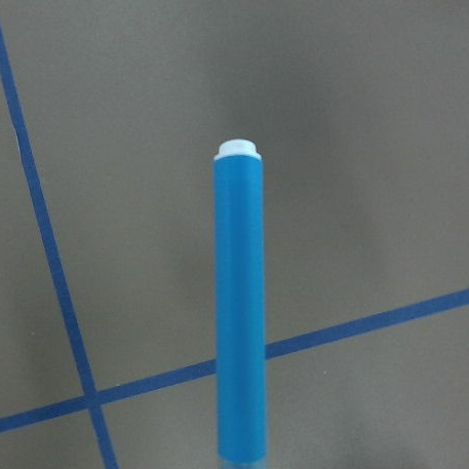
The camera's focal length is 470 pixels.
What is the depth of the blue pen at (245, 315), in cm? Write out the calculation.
Actual span ≈ 1.4 cm
Edges: (216, 316), (263, 315)
Span in the image = √((263 - 216)² + (316 - 315)²) = 47 px
Distance from the camera = focal length · actual span / span in the image = 470 · 1.4 / 47 = 14.0 cm
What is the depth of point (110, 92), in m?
0.363
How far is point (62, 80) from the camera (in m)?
0.369
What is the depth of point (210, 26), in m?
0.355
